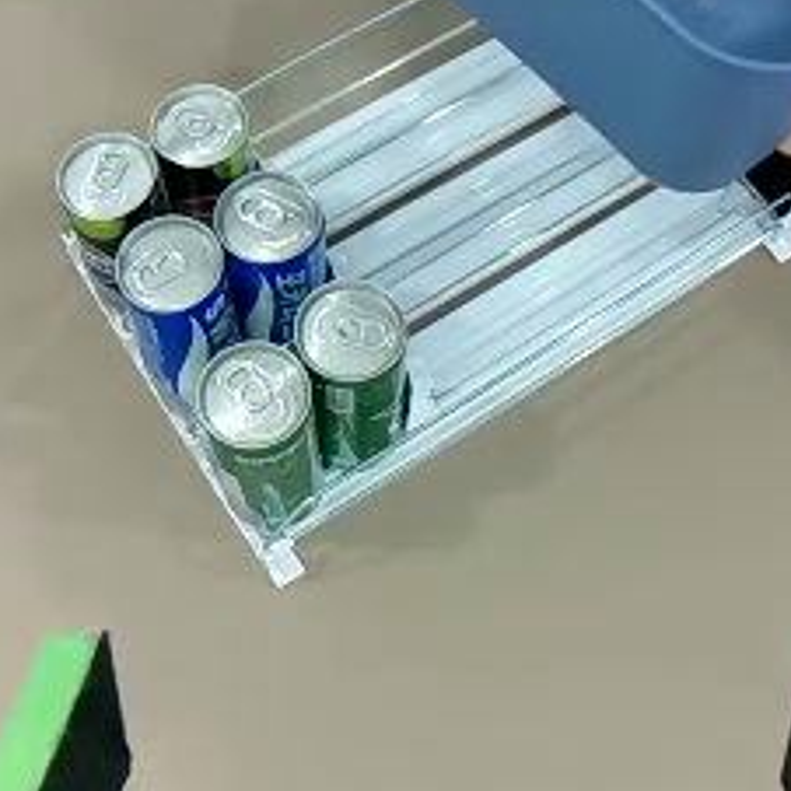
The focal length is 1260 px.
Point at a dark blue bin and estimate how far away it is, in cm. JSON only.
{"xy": [698, 61], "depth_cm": 43.0}
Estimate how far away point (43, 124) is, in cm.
78.3
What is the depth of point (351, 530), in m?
0.676
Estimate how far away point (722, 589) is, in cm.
66.8
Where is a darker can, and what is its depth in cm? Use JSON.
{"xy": [169, 257], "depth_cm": 58.5}
